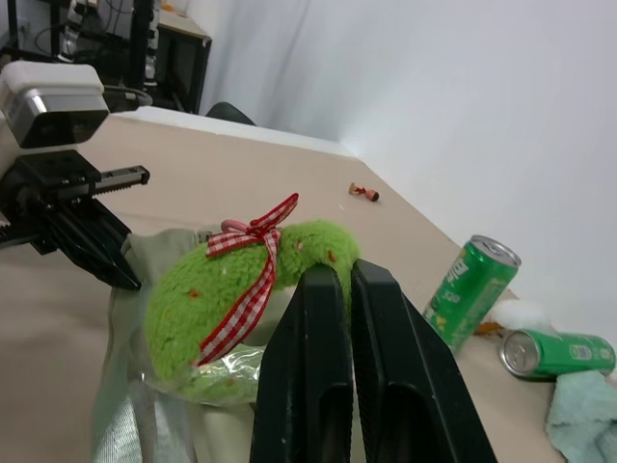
Report the depth value at pixel 380,177. Tell me briefly. About 94.0 cm from the camera.
depth of pixel 153,257
Tell me briefly. 20.2 cm from the camera.
Can you tell how much farther the camera is from pixel 568,427 than from pixel 34,168? Tell me briefly. Pixel 568,427 is farther by 17.4 cm.
Let me know the depth of pixel 120,263. Tell me briefly. Roughly 20.8 cm from the viewpoint.
Find the depth of pixel 36,66. Tell me briefly. I'd estimate 18.9 cm.
Kindly provide the distance between pixel 36,66 and pixel 153,257. Tell me briefly. It comes to 11.2 cm.
